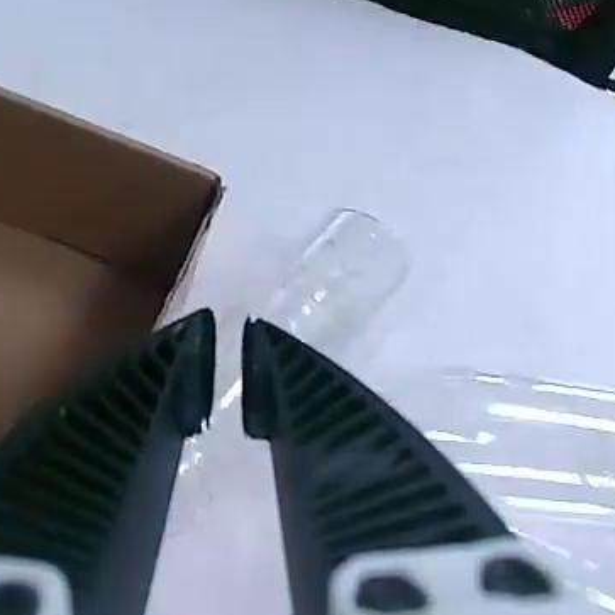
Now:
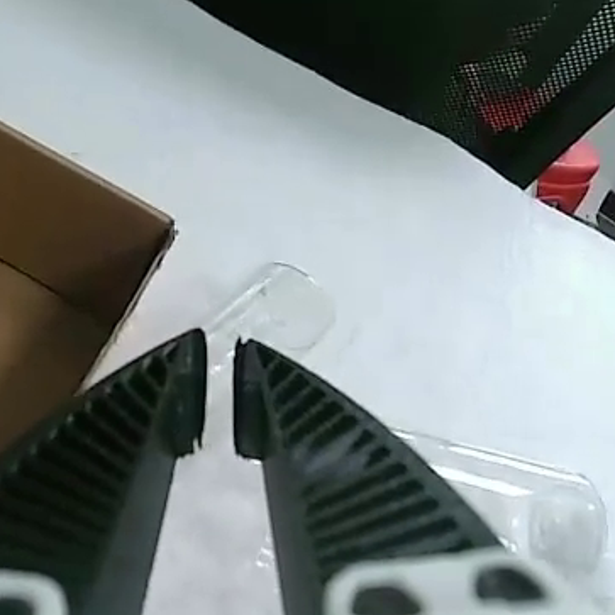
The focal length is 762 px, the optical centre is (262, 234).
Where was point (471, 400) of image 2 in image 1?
[570, 332]
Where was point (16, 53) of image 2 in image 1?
[50, 24]
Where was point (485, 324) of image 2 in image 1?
[578, 248]
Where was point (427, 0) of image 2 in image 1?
out of view
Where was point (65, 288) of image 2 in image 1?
[120, 262]
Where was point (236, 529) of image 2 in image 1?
hidden
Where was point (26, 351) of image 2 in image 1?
[87, 331]
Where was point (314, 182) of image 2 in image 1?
[375, 117]
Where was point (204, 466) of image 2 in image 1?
hidden
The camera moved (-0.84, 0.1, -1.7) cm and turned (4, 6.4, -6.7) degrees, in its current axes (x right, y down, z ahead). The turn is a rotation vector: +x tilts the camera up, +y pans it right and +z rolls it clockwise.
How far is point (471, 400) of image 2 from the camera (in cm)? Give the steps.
Same point in image 1: (570, 332)
Lens distortion: small
With the camera's turn undone = (570, 332) rotated by (-4, -6.4, 6.7) degrees = (462, 412)
Disparity in y = 412 - 400 = 12 px
Pixels from centre = 412 - 234 = 178 px
Depth = (focal length * move down - pixels from centre * move ahead) / disparity = (762 * 0.1 - 178 * (-1.7)) / 12 = (76.2 - (-302.6)) / 12 = 378.8 / 12 = 31.6 cm
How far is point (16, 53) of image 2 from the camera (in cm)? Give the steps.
Same point in image 1: (50, 24)
Lens distortion: small
With the camera's turn undone = (50, 24) rotated by (-4, -6.4, 6.7) degrees = (-16, 45)
Disparity in x = -16 - 16 = -32 px
Pixels from centre = -16 - 262 = -278 px
Depth = (focal length * move right - pixels from centre * move ahead) / disparity = (762 * (-0.84) - (-278) * (-1.7)) / (-32) = (-640.08 - 472.6) / (-32) = -1112.68 / (-32) = 34.8 cm
